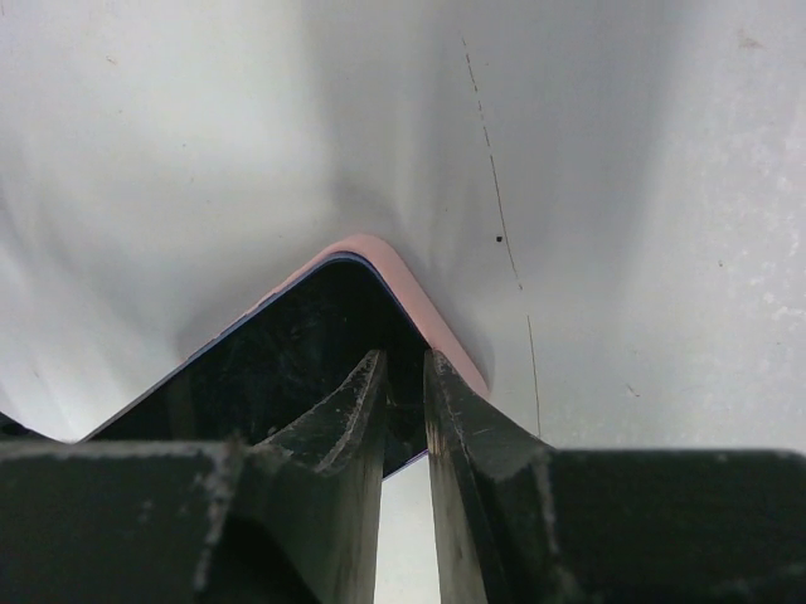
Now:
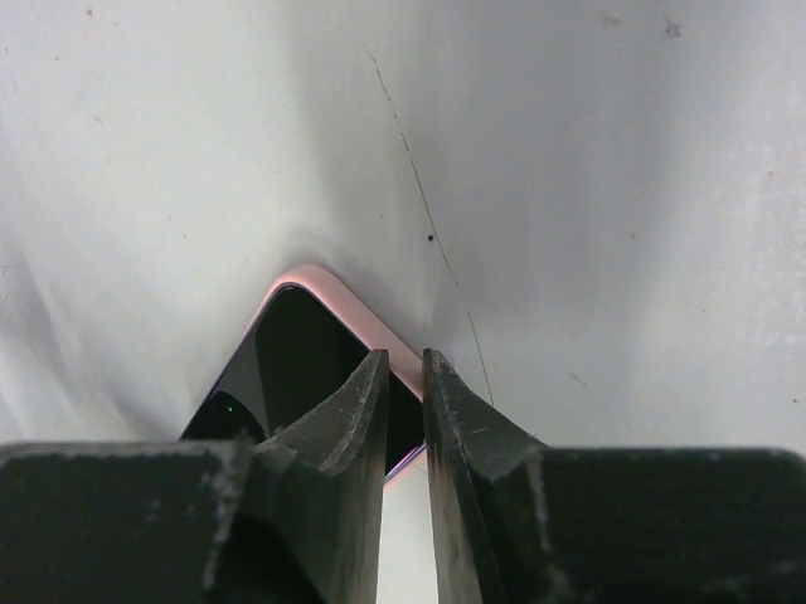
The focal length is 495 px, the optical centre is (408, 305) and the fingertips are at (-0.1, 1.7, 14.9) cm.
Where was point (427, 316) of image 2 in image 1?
[484, 313]
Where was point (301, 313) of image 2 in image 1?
[351, 287]
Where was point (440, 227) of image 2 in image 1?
[511, 230]
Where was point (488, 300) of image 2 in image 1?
[551, 306]
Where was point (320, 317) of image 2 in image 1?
[373, 292]
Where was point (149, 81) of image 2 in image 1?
[181, 24]
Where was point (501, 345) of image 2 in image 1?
[556, 350]
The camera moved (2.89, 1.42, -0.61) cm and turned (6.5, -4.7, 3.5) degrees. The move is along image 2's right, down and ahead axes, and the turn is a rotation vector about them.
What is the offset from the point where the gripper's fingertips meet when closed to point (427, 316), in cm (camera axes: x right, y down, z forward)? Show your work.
Match in image 1: (484, 313)
Lens distortion: small
Without the rotation = (484, 313) rotated by (-6.5, 4.7, -3.5) degrees = (529, 364)
Parallax in x = 529 − 427 = 102 px
Pixels from centre = 529 − 408 = 121 px
Depth = (focal length × move right − pixels from centre × move ahead) ÷ parallax = (495 × 2.89 − 121 × (-0.61)) ÷ 102 = (1430.55 − (-73.81)) ÷ 102 = 1504.36 ÷ 102 = 14.7 cm
Right of the camera = (x − centre x) × depth ÷ focal length = (427 − 408) × 14.7 ÷ 495 = 0.6 cm
Down from the camera = (y − centre y) × depth ÷ focal length = (316 − 305) × 14.7 ÷ 495 = 0.3 cm
Offset = (right, down, depth) − fingertips = (0.6, 0.3, 14.7) − (-0.1, 1.7, 14.9) = (0.7, -1.4, -0.2) cm
If I closed now, would that point be between the fingertips? maybe
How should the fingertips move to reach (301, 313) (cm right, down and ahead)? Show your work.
Match in image 1: (351, 287)
Lens distortion: small
Without the rotation = (351, 287) rotated by (-6.5, 4.7, -3.5) degrees = (392, 345)
Parallax in x = 392 − 301 = 91 px
Pixels from centre = 392 − 408 = -16 px
Depth = (focal length × move right − pixels from centre × move ahead) ÷ parallax = (495 × 2.89 − (-16) × (-0.61)) ÷ 91 = (1430.55 − 9.76) ÷ 91 = 1420.79 ÷ 91 = 15.6 cm
Right of the camera = (x − centre x) × depth ÷ focal length = (301 − 408) × 15.6 ÷ 495 = -3.4 cm
Down from the camera = (y − centre y) × depth ÷ focal length = (313 − 305) × 15.6 ÷ 495 = 0.3 cm
Offset = (right, down, depth) − fingertips = (-3.4, 0.3, 15.6) − (-0.1, 1.7, 14.9) = (-3.3, -1.4, 0.7) cm
If I closed now, would that point be between the fingertips? no
